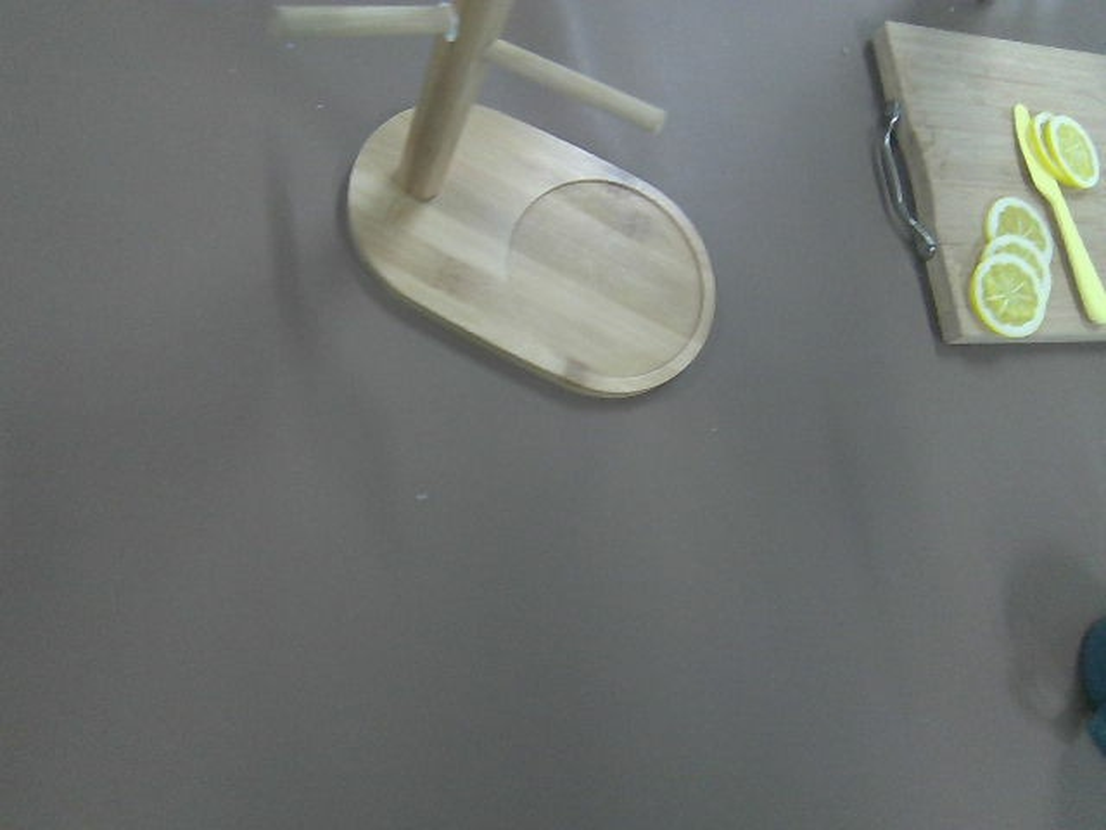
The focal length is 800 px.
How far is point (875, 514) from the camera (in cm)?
48.3
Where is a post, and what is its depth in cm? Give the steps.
Pixel: (458, 68)
Edge pixels: (423, 84), (472, 102)
Size in pixels = √((472 - 423)² + (102 - 84)²) = 52 px
True size ≈ 2.2 cm
Distance from the camera = focal length × true size / size in pixels = 800 × 2.2 / 52 = 33.8 cm
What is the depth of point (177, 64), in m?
0.41
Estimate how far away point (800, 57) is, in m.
0.56
